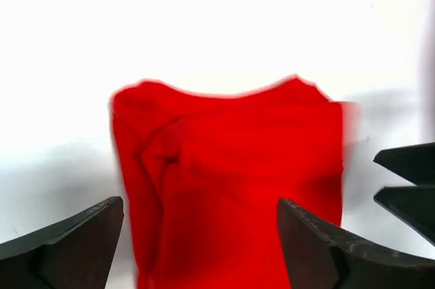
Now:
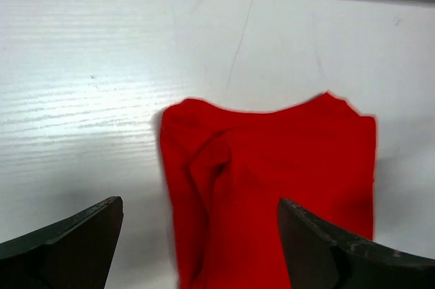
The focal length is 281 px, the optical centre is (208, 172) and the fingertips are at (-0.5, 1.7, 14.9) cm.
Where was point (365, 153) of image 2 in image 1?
[336, 141]
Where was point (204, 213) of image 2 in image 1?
[160, 201]
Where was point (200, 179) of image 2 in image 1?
[153, 168]
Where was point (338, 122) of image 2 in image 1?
[305, 107]
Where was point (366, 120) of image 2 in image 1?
[336, 106]
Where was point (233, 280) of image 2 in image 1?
[189, 269]
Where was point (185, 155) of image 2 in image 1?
[139, 141]
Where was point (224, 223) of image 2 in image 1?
[179, 211]
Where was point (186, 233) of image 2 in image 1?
[142, 221]
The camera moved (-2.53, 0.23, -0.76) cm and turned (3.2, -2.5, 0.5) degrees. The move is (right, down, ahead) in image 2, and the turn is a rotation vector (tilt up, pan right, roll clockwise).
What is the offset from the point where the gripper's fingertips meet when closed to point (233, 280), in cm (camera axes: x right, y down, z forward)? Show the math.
Match in image 1: (189, 269)
Lens distortion: small
Without the rotation = (189, 269) rotated by (-3.2, 2.5, -0.5) degrees = (202, 287)
Disparity in x = 202 - 233 = -31 px
Pixels from centre = 202 - 208 = -6 px
Depth = (focal length · move right - pixels from centre · move ahead) / disparity = (281 · (-2.53) - (-6) · (-0.76)) / (-31) = (-710.93 - 4.56) / (-31) = -715.49 / (-31) = 23.1 cm
Right of the camera = (x - centre x) · depth / focal length = (233 - 208) · 23.1 / 281 = 2.1 cm
Down from the camera = (y - centre y) · depth / focal length = (280 - 172) · 23.1 / 281 = 8.9 cm
From the fingertips = (right, down, depth) - fingertips = (2.1, 8.9, 23.1) - (-0.5, 1.7, 14.9) = (2.6, 7.2, 8.2) cm
Would closing now pinch that exact spot? no
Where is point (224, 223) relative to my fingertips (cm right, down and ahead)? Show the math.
Match in image 1: (179, 211)
Lens distortion: small
Without the rotation = (179, 211) rotated by (-3.2, 2.5, -0.5) degrees = (192, 227)
Disparity in x = 192 - 224 = -32 px
Pixels from centre = 192 - 208 = -16 px
Depth = (focal length · move right - pixels from centre · move ahead) / disparity = (281 · (-2.53) - (-16) · (-0.76)) / (-32) = (-710.93 - 12.16) / (-32) = -723.09 / (-32) = 22.6 cm
Right of the camera = (x - centre x) · depth / focal length = (224 - 208) · 22.6 / 281 = 1.3 cm
Down from the camera = (y - centre y) · depth / focal length = (223 - 172) · 22.6 / 281 = 4.1 cm
From the fingertips = (right, down, depth) - fingertips = (1.3, 4.1, 22.6) - (-0.5, 1.7, 14.9) = (1.8, 2.4, 7.7) cm
Would closing now pinch that exact spot? no
